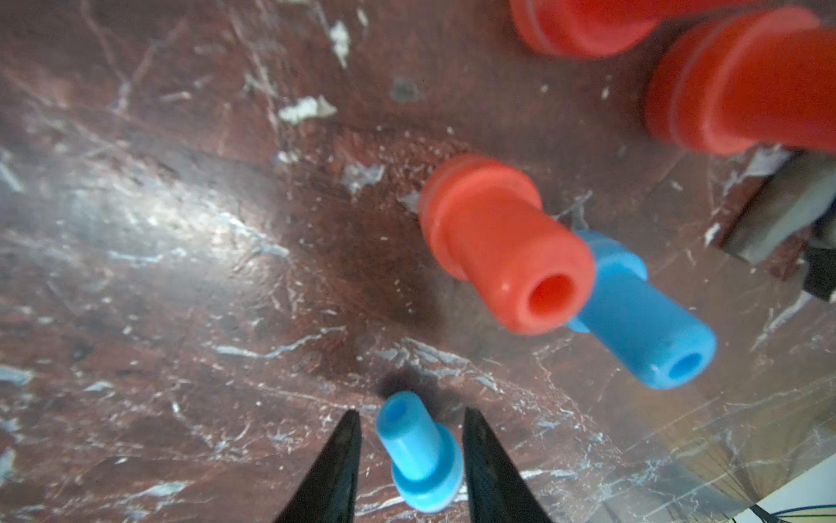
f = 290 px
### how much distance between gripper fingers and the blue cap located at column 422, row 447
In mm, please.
9mm.

